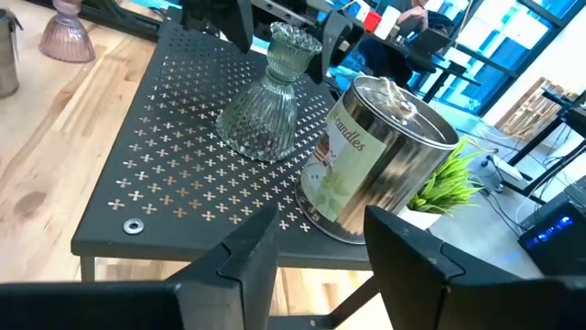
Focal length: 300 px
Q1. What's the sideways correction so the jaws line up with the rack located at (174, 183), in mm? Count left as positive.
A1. 88

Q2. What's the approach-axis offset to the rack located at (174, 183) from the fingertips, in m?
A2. 0.072

